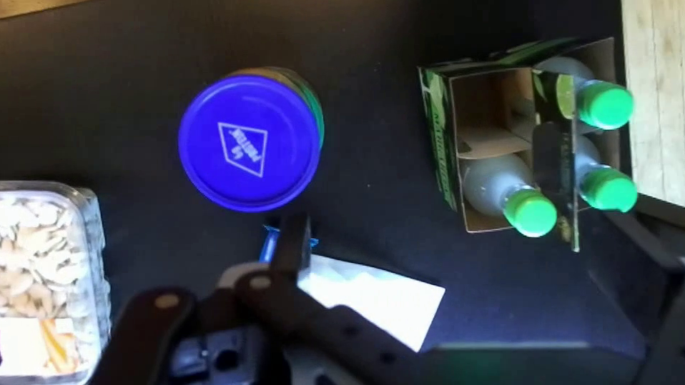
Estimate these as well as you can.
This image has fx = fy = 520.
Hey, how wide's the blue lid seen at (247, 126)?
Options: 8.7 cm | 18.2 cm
8.7 cm
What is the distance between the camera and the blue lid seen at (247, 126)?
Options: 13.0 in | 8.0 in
13.0 in
